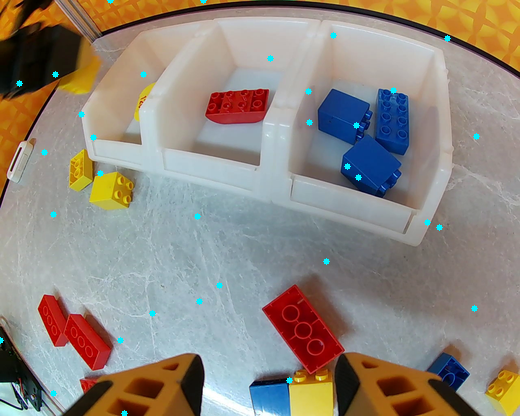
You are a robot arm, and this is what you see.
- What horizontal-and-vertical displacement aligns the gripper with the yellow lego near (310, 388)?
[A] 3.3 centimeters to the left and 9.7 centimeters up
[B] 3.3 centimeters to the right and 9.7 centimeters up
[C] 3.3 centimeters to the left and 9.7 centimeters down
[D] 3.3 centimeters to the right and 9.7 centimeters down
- D
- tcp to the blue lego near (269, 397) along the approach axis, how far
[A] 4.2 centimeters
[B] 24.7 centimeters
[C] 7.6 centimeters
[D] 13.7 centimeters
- A
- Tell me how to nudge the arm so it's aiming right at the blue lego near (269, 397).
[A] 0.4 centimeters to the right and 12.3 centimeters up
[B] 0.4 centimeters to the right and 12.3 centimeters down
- B
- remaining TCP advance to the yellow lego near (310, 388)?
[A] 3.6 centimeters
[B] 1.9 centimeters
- A
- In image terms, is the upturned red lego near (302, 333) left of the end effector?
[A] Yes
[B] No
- B
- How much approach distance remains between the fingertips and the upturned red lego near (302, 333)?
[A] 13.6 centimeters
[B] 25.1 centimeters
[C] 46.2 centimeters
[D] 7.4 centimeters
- D
